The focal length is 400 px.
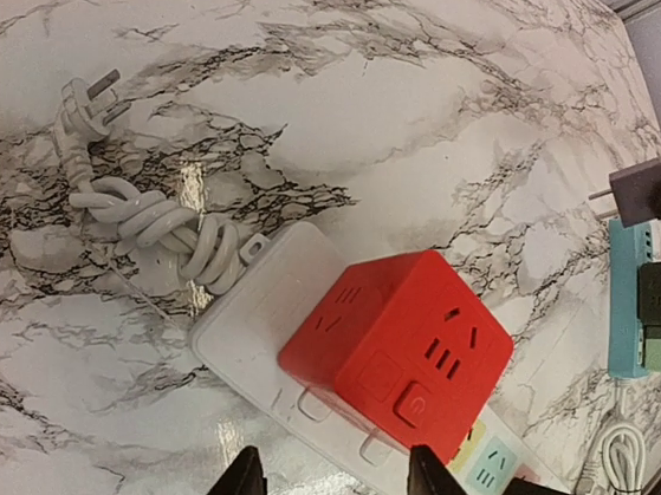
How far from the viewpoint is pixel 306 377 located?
0.133m

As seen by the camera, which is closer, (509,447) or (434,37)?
(509,447)

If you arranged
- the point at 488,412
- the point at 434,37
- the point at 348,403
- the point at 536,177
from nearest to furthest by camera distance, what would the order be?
the point at 348,403
the point at 488,412
the point at 434,37
the point at 536,177

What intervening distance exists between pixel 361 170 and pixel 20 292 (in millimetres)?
194

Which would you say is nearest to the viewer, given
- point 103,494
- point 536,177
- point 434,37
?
point 103,494

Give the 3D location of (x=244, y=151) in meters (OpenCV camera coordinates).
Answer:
(-0.045, -0.050, 0.203)

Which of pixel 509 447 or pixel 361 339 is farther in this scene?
pixel 509 447

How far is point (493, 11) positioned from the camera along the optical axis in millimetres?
309

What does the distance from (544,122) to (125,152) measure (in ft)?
1.073

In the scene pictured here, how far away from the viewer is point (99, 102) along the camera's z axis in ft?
0.540

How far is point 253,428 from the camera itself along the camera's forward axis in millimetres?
186

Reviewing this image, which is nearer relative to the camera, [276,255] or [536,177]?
[276,255]

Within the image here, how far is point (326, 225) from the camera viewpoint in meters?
0.216

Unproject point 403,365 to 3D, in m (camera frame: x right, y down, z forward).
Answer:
(0.023, 0.038, 0.122)

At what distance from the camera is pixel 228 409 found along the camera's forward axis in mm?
183

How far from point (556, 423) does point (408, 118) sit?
270 millimetres

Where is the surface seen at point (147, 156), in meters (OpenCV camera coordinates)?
(-0.092, -0.046, 0.183)

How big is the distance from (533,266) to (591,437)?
193mm

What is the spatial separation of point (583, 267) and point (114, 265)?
0.356 meters

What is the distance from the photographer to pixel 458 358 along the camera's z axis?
0.431ft

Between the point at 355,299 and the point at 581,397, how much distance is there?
0.933ft

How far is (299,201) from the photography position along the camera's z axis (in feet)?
0.694

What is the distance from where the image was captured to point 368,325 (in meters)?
0.122
